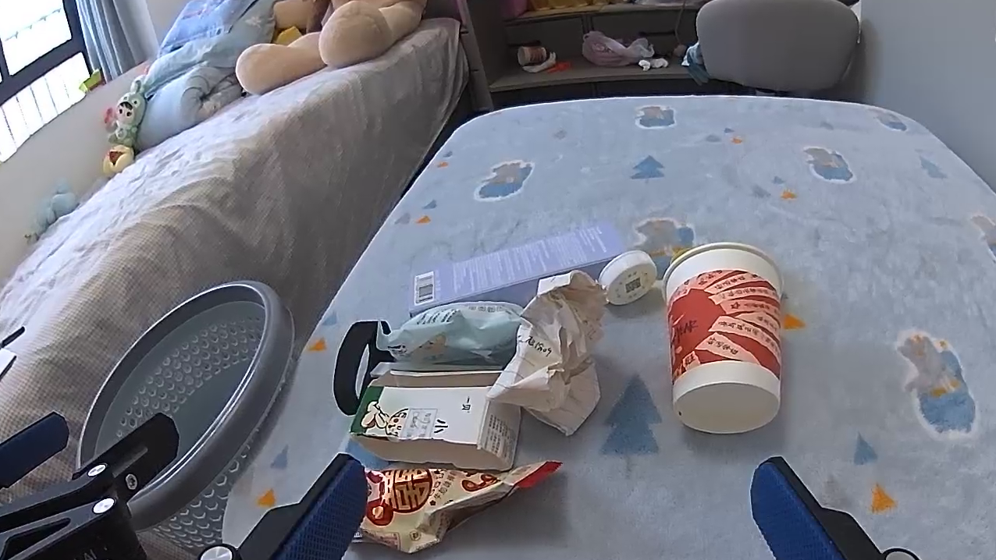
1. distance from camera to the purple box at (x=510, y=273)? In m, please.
0.315 metres.
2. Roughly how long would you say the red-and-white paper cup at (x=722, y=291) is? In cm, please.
10.0 centimetres.
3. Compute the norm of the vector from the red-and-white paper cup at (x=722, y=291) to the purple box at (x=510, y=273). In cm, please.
14.4 centimetres.
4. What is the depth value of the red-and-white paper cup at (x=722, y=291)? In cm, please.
22.9 centimetres.
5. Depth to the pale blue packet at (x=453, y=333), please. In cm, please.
26.4 centimetres.
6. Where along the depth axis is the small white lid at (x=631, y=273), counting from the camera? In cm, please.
30.1 centimetres.
